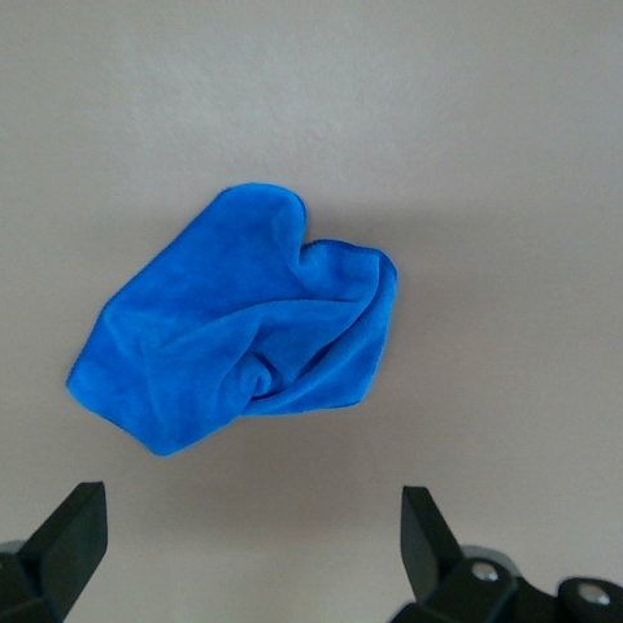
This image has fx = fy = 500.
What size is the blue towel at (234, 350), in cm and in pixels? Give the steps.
Actual size ≈ 23.1 cm
Edges: (164, 455), (306, 244)
Size in pixels = √((306 - 164)² + (455 - 244)²) = 254 px
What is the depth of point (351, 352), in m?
0.42
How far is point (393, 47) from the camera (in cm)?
36.9
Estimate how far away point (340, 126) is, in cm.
38.5
